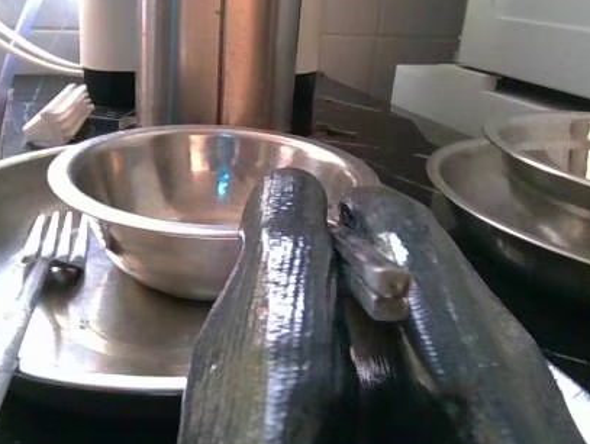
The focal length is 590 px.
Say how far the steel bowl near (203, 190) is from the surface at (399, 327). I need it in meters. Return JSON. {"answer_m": 0.20}
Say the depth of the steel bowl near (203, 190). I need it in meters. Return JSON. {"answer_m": 0.25}
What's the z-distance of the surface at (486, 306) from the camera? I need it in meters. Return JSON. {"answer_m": 0.07}
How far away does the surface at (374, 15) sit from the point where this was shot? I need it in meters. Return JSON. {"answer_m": 0.68}
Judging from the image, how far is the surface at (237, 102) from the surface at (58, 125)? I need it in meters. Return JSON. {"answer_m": 0.12}
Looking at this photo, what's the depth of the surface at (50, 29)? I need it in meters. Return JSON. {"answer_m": 0.52}
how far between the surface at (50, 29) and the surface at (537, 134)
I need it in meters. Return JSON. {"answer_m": 0.43}
